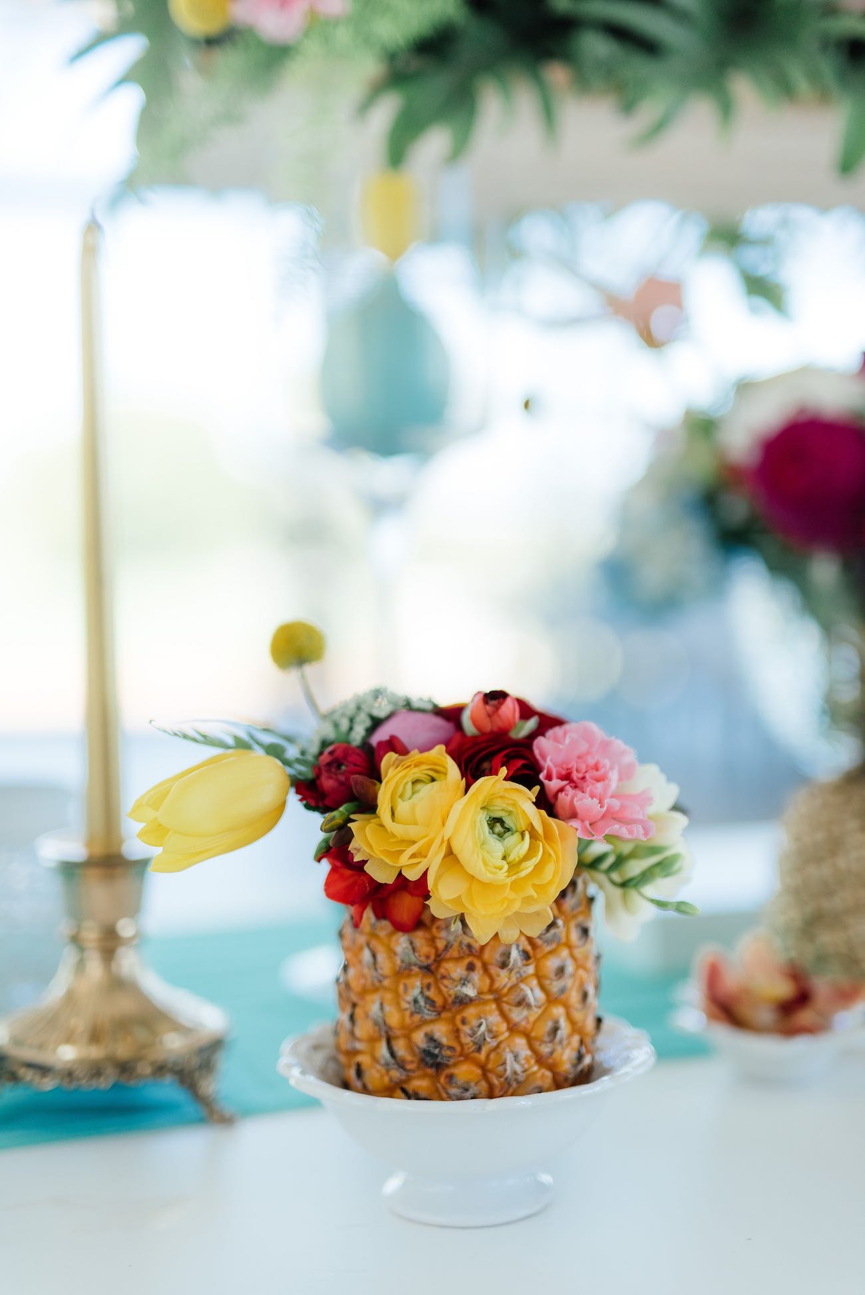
[request] Give me the depth of the pink carnation seen at (593,782). Give it in inches.
[reply] Approximately 29 in
[request] Give the depth of the floral arrangement seen at (433,808) relative to the camera. Give it in inches.
[reply] Approximately 29 in
[request] Am I right that the tall cream taper candle is closer to the camera than the spot at pixel (173,820), or not?
[reply] No
